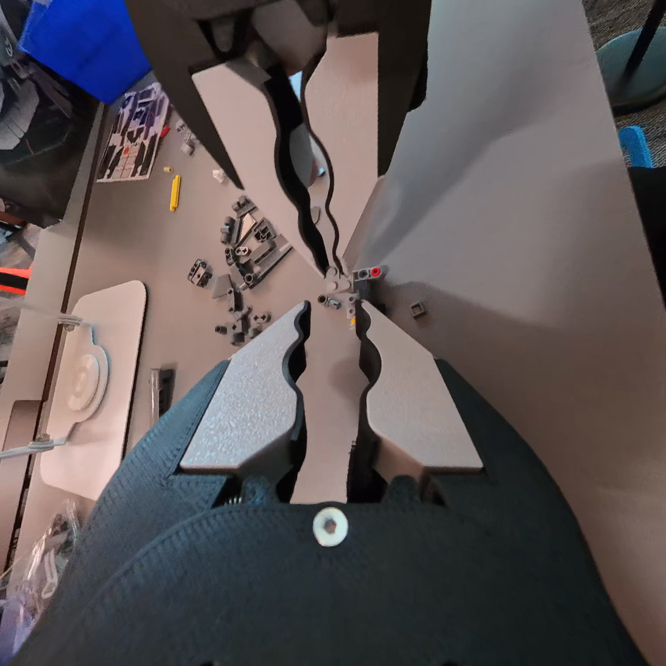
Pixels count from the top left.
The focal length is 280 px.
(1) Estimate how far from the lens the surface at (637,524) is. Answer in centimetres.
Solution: ~11.1 centimetres
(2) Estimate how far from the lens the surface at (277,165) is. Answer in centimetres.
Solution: ~11.5 centimetres
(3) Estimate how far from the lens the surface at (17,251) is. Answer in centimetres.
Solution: ~306.3 centimetres
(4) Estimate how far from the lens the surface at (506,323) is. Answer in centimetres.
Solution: ~14.5 centimetres
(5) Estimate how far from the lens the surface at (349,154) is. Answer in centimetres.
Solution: ~10.7 centimetres
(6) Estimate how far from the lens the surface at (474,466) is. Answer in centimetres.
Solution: ~6.3 centimetres
